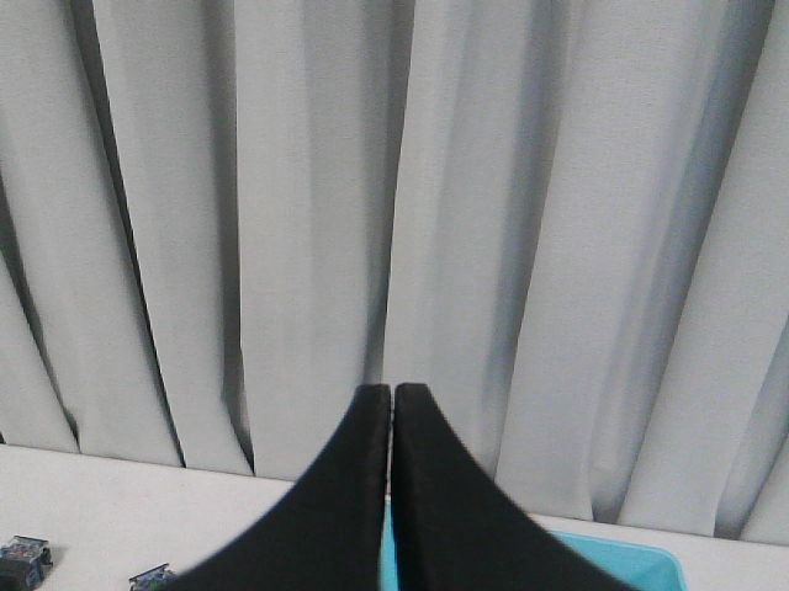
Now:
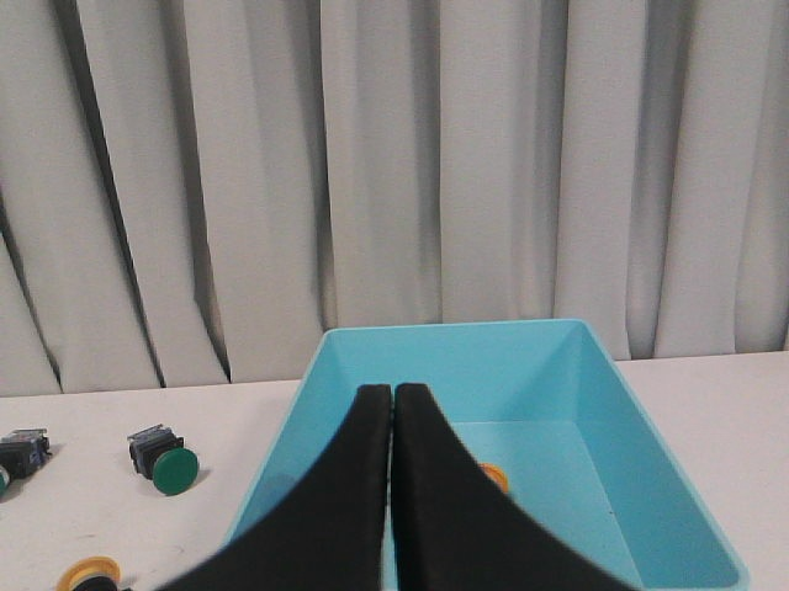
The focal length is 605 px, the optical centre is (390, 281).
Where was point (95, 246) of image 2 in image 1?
[117, 328]
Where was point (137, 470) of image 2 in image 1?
out of view
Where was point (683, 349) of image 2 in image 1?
[781, 535]
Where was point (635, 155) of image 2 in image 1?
[783, 339]
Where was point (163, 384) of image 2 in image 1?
[183, 464]
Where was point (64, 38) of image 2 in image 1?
[93, 97]
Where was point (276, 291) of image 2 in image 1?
[313, 402]
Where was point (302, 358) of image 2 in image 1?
hidden
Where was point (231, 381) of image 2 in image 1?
[255, 474]
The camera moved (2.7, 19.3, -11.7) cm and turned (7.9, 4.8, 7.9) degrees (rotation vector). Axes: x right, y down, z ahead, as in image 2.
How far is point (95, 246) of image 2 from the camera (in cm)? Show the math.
Match in image 1: (117, 328)
Lens distortion: small
Corrected for the turn = (117, 328) rotated by (-7.9, -4.8, -7.9) degrees = (61, 461)
Parallax in y = 461 - 246 = 215 px
Pixels from centre = 461 - 281 = 180 px
Depth = (focal length * move down - pixels from centre * move ahead) / parallax = (605 * 19.3 - 180 * (-11.7)) / 215 = (11676.5 - (-2106)) / 215 = 13782.5 / 215 = 64.1 cm
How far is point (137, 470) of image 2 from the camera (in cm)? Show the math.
Match in image 1: out of view, so can't triangulate
Depth: about 54.9 cm
